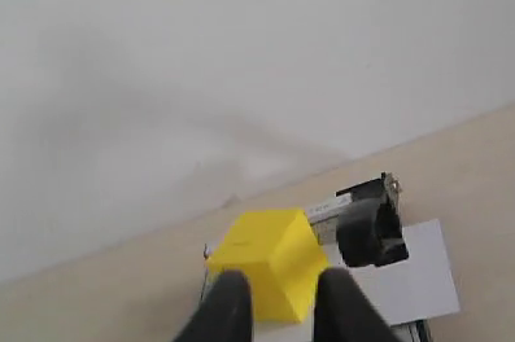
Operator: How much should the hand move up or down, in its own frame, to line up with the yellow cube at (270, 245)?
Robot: down: 0.157 m
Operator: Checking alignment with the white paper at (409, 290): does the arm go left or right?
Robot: right
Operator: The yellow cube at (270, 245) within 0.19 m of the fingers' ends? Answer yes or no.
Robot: no
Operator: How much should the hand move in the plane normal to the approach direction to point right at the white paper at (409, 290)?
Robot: right: 0.090 m / down: 0.179 m
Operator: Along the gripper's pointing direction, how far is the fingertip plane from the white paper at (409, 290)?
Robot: 0.278 m
